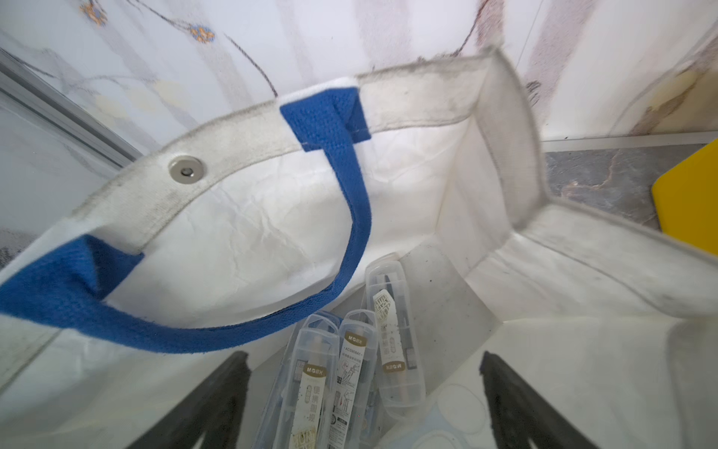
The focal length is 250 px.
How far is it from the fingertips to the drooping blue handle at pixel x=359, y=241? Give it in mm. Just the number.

116

